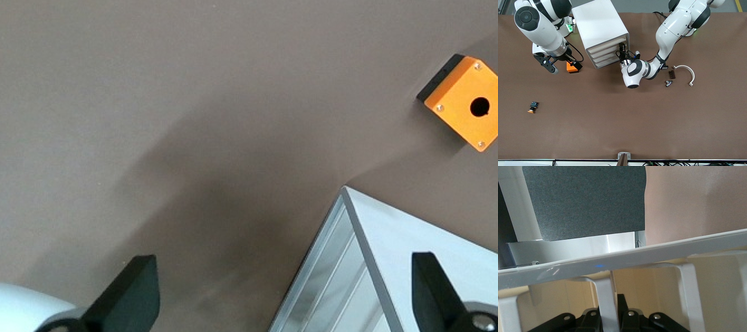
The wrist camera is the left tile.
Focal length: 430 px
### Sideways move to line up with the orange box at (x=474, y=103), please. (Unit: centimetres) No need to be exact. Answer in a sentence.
It's 19 centimetres to the right.

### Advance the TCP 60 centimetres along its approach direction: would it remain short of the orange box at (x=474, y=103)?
nope

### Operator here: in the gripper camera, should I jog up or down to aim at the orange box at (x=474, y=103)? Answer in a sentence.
It's up.

